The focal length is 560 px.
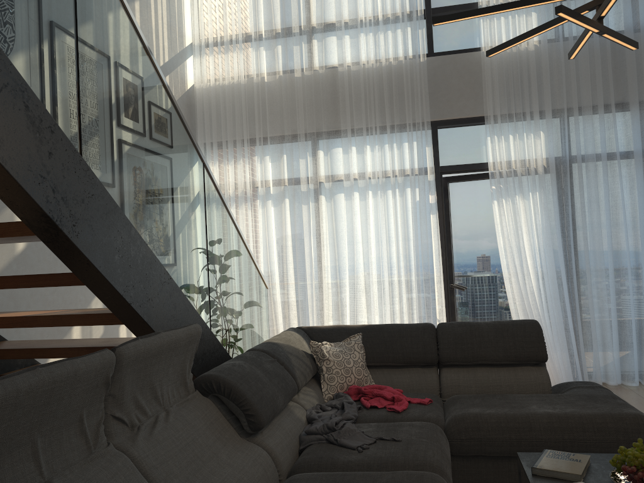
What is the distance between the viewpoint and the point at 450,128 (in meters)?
5.41

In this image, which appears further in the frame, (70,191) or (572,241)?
(572,241)

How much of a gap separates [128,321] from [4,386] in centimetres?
92

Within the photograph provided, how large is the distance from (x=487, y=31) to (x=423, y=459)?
4130 millimetres

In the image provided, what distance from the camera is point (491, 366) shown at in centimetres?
344

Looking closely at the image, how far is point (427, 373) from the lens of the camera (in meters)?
3.47

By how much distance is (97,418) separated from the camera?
1639mm

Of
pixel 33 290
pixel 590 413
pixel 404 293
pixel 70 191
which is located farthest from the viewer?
pixel 404 293

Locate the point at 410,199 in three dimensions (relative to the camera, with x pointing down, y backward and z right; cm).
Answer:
(-40, -531, 84)

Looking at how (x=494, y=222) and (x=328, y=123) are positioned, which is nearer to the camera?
(x=494, y=222)

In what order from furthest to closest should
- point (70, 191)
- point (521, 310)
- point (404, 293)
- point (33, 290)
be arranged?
point (404, 293) > point (521, 310) > point (33, 290) > point (70, 191)

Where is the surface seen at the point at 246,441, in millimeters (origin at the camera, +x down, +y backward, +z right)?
(799, -2231, -303)

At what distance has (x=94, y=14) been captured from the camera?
200 cm

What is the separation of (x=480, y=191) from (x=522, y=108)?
0.86m

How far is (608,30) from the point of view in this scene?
80.4 inches

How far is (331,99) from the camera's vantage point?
5483 mm

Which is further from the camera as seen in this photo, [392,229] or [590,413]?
[392,229]

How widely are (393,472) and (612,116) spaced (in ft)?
13.4

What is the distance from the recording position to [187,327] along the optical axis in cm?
218

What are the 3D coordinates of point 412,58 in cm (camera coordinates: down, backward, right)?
(-175, -532, 86)

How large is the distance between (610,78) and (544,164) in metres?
0.90

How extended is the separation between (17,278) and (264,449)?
1.16 metres

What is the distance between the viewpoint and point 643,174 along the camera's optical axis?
482cm
